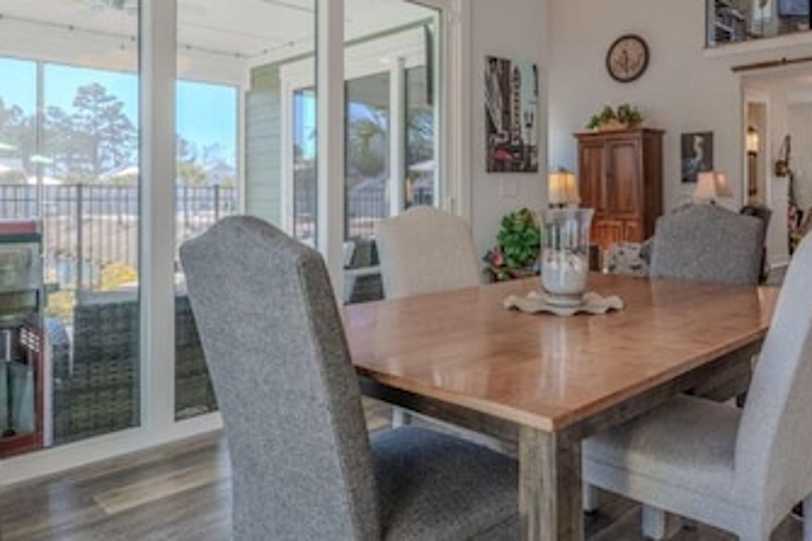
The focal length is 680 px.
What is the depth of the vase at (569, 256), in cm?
207.0
